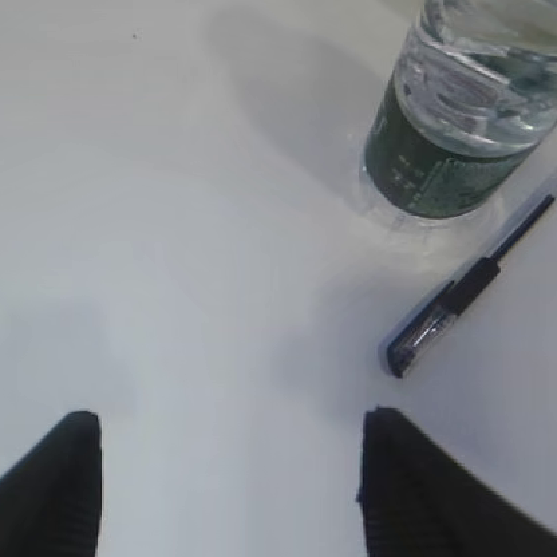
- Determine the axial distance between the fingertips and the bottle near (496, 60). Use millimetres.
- 103mm more.
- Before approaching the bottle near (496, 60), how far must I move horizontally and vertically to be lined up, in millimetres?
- Move the gripper 78mm right and 64mm up.
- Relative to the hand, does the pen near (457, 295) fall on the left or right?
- For the pen near (457, 295), it's right.
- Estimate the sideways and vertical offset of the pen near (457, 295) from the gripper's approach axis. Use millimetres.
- It's 102mm right and 38mm down in the gripper's frame.
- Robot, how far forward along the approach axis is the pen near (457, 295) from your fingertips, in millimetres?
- 172mm forward.
